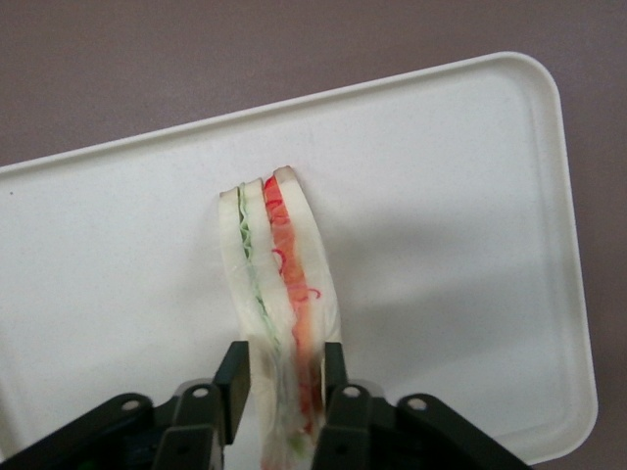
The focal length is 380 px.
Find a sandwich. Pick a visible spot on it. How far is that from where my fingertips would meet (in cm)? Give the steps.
Where the fingertips would meet: at (287, 361), depth ≈ 16.3 cm
Sandwich: at (280, 283), depth ≈ 18.0 cm
Forward = object depth - fingertip depth = 18.0 - 16.3 = 1.7 cm
Right of the fingertips ≈ -0.5 cm
Down from the fingertips ≈ -3.2 cm
Total distance = √(forward² + right² + down²) = √(1.7² + (-0.5)² + (-3.2)²) = 3.7 cm
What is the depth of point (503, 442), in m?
0.263
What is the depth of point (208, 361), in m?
0.242
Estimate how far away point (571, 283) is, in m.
0.249
